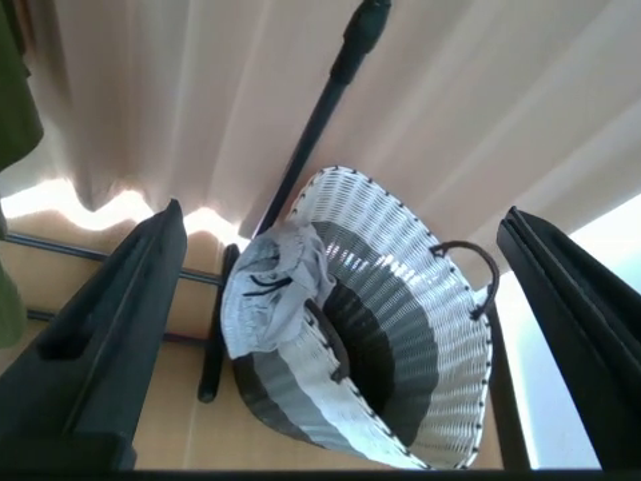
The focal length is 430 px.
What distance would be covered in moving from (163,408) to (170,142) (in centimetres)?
54.8

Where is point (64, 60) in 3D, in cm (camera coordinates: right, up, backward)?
(-41.3, 29.0, -68.1)

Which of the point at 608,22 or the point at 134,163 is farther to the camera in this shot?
the point at 134,163

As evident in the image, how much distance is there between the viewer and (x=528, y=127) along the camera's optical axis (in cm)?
82.4

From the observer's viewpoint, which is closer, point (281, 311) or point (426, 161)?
point (281, 311)

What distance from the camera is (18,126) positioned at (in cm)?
60.9

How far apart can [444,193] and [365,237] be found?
25.2 cm

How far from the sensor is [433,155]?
0.896m

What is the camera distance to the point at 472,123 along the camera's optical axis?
820 mm

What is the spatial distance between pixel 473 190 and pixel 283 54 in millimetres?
545

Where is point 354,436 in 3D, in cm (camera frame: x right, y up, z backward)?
(5.4, -30.8, -67.0)

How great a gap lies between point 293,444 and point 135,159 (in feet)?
2.312

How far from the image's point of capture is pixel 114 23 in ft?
2.049

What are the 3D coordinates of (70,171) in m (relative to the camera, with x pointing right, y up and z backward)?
(-0.540, 0.148, -0.912)

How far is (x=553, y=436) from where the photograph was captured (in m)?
1.041

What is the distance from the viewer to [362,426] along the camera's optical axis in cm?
62.5

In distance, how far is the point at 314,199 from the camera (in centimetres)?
83.0

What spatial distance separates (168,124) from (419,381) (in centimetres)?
70.2

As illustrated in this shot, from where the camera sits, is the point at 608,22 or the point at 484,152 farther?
the point at 484,152

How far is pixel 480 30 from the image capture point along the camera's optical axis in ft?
2.143

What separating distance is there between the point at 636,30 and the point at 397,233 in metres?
0.482
